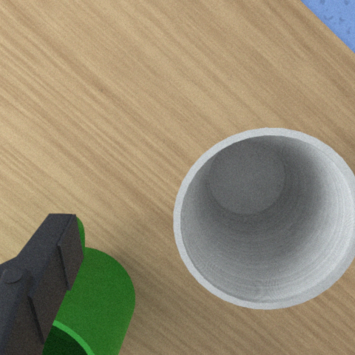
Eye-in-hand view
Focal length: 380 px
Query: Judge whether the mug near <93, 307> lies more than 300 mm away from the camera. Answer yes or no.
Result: No.
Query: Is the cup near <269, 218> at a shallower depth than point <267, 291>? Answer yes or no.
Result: No.
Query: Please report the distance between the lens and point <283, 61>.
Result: 23.2 cm.
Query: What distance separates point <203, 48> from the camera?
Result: 23.5 cm.
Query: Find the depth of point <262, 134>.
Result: 14.8 cm.
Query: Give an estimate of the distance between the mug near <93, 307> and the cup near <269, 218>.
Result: 11.6 cm.
